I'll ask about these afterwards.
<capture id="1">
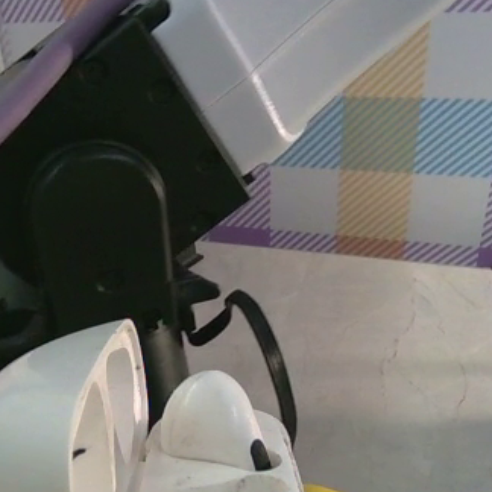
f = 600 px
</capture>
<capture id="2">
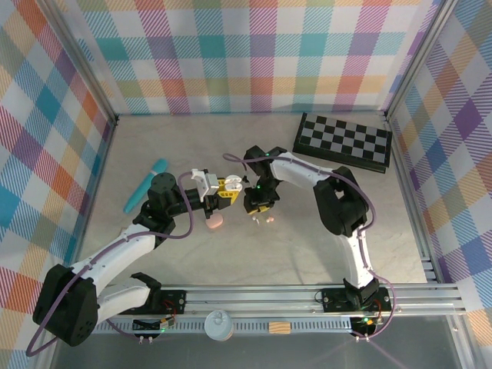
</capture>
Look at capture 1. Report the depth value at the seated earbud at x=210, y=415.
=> 8 cm.
